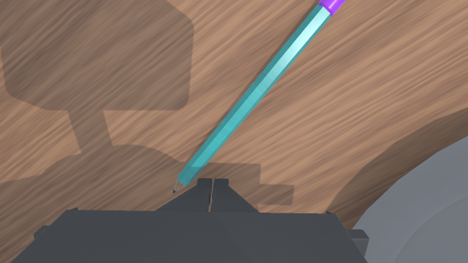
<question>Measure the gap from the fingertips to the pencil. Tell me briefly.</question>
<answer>My estimate: 0.064 m.</answer>
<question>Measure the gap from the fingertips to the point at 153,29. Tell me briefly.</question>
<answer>My estimate: 0.092 m.</answer>
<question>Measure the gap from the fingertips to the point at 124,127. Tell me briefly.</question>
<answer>My estimate: 0.062 m.</answer>
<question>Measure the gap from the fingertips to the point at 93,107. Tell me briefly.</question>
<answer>My estimate: 0.082 m.</answer>
